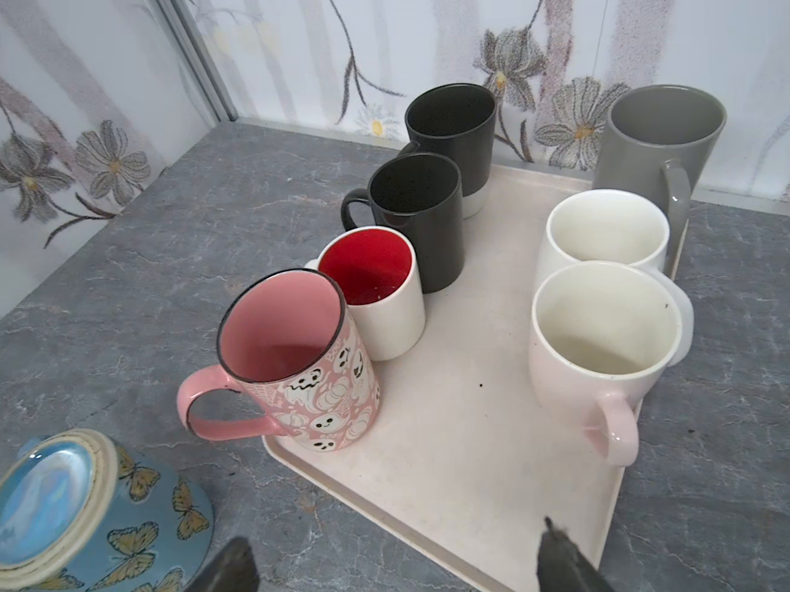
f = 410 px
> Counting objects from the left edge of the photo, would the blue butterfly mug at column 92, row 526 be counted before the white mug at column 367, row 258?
Yes.
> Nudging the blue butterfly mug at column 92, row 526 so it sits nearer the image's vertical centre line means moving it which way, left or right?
Right.
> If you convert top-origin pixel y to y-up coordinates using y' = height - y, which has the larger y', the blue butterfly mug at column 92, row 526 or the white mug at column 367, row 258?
The white mug.
